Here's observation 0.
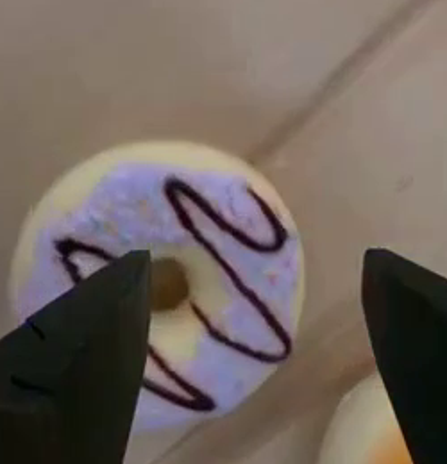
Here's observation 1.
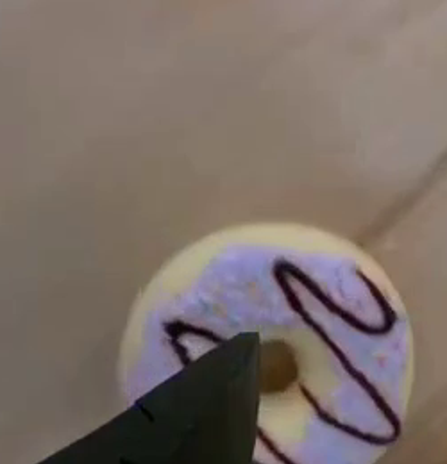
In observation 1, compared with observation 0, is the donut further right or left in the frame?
right
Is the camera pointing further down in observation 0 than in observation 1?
yes
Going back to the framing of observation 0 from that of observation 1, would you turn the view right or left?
right
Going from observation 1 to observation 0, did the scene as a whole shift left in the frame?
yes
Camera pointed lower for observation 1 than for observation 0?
no
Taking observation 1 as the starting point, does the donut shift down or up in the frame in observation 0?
up
